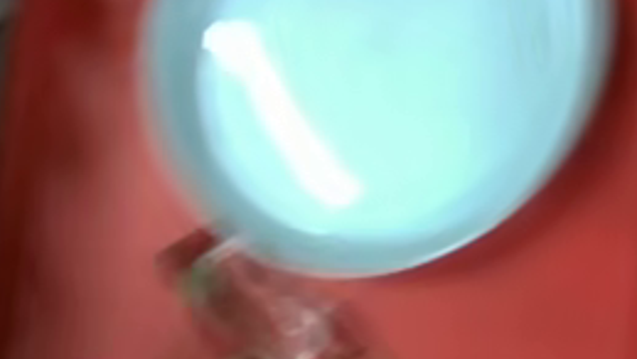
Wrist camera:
What's the z-distance of the spot at pixel (x=308, y=274) from the camera?
a) 19 inches b) 28 inches c) 13 inches
c
Distance from the spot at pixel (x=197, y=55) to the spot at pixel (x=389, y=136)?
a) 2 inches b) 4 inches
b
How far from the camera would you say the spot at pixel (x=197, y=55) is?
a) 7 inches b) 14 inches c) 31 inches
b
Looking at this photo, what's the depth of the spot at pixel (x=389, y=136)?
a) 20 inches b) 13 inches
b
Which has more distance from the camera: the spot at pixel (x=33, y=252) or the spot at pixel (x=303, y=175)?
a) the spot at pixel (x=303, y=175) b) the spot at pixel (x=33, y=252)
b
